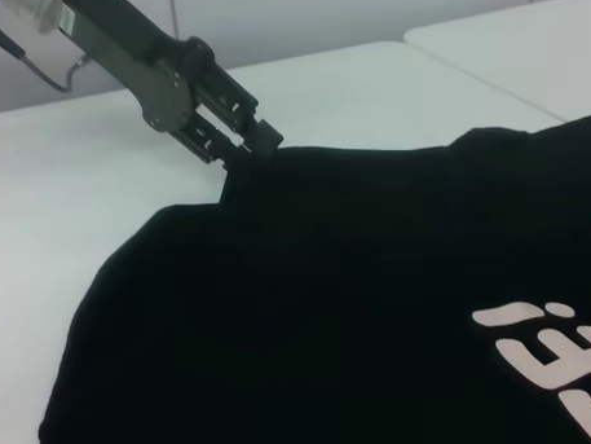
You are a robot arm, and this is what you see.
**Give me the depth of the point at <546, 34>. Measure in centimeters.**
Approx. 77.9 centimeters

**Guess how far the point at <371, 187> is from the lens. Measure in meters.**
Approx. 0.517 meters

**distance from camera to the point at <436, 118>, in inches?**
Approx. 24.5 inches

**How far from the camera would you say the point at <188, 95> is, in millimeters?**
Approx. 486 millimeters

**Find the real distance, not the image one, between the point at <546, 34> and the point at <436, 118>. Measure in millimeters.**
Approx. 231 millimeters

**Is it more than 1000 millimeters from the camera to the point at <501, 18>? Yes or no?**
No

